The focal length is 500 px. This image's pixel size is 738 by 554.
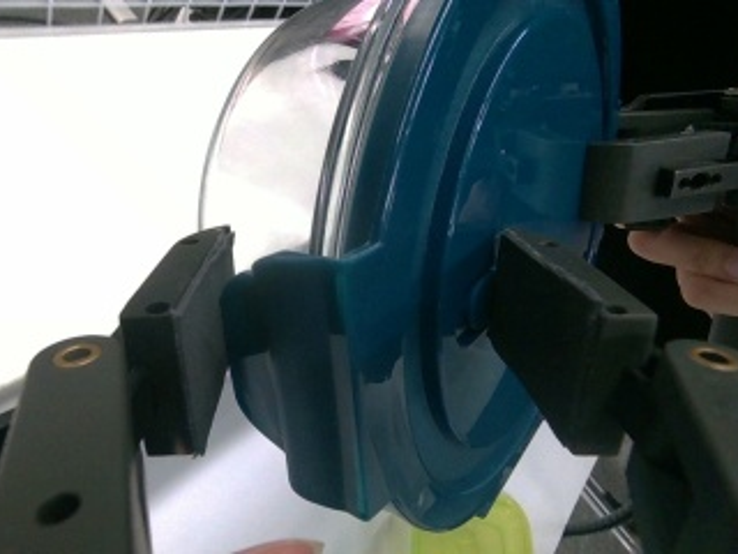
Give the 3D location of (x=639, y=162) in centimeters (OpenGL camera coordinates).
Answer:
(7.9, 3.4, -15.3)

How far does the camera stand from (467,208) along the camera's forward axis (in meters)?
0.10

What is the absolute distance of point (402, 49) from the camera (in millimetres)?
89

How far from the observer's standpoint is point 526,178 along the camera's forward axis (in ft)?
0.44

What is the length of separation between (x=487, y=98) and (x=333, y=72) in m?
0.03

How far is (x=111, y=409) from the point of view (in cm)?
6.0

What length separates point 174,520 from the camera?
12.78 inches

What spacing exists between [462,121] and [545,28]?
1.70 inches

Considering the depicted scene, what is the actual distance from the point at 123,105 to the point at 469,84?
1.529 ft

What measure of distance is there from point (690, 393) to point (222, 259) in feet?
0.26

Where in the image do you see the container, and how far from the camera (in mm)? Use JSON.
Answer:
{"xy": [467, 174], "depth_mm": 102}

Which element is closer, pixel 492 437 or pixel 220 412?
pixel 492 437

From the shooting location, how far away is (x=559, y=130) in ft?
0.48

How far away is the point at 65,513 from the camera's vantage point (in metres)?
0.05

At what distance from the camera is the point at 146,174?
44.3 cm

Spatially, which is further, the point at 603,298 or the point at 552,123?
the point at 552,123

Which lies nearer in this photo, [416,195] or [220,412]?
[416,195]

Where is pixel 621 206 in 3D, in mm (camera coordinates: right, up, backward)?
(78, 22, -160)
